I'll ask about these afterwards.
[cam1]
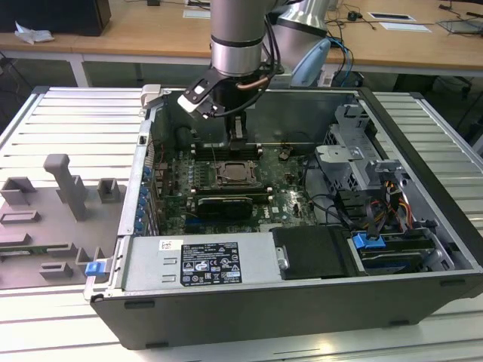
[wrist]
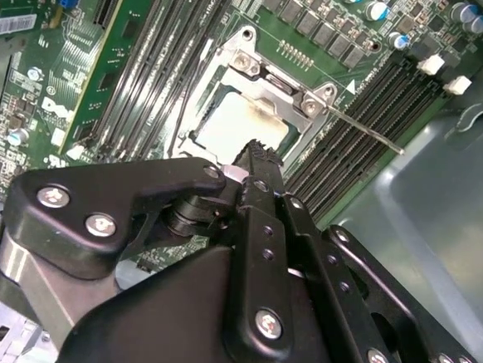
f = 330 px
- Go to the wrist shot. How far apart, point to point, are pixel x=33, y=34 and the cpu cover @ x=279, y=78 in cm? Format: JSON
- {"answer_cm": 14}
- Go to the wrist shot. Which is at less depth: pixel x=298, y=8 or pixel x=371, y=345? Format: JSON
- {"answer": "pixel x=371, y=345"}
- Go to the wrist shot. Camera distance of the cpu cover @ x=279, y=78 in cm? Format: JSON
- {"answer_cm": 18}
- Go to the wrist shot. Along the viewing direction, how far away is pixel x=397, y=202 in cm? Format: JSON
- {"answer_cm": 20}
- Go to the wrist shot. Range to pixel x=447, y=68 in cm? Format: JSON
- {"answer_cm": 17}
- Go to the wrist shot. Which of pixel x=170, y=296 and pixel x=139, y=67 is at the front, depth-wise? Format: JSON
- {"answer": "pixel x=170, y=296"}
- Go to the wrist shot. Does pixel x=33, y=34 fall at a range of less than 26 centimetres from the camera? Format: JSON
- {"answer": true}
